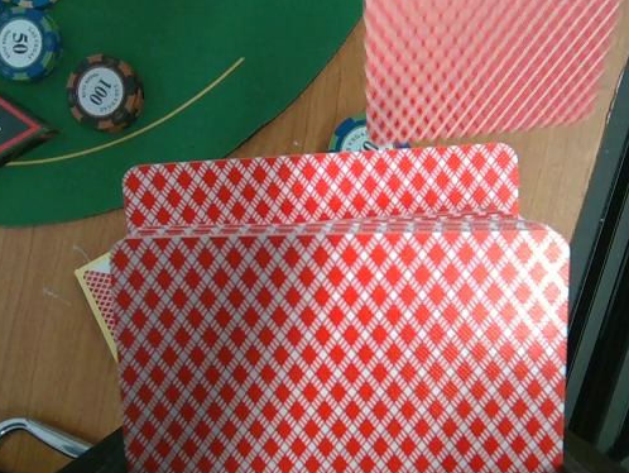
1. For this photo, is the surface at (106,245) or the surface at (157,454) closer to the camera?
surface at (157,454)
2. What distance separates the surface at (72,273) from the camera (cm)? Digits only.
29.2
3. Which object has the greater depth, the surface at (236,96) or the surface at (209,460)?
surface at (236,96)
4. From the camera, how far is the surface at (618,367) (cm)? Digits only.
24.9
